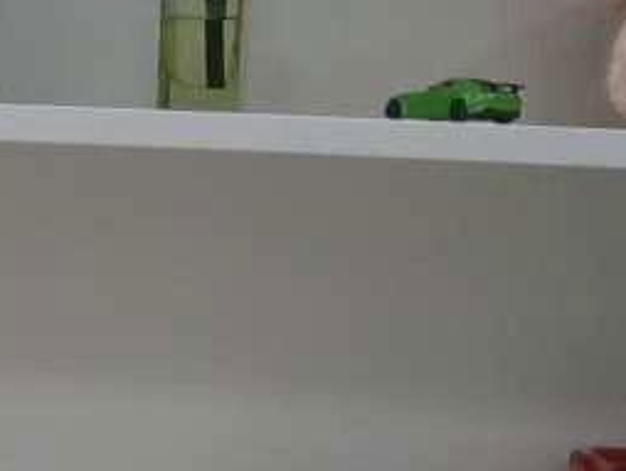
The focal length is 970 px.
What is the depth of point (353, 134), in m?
0.473
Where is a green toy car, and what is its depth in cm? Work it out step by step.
Location: (452, 102)
Edges: (388, 101), (523, 101)
Span in pixels = 523 - 388 = 135 px
Physical span: about 7.8 cm
Distance = focal length * physical span / span in pixels = 970 * 7.8 / 135 = 56.0 cm
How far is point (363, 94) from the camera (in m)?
0.699
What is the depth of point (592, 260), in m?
0.714
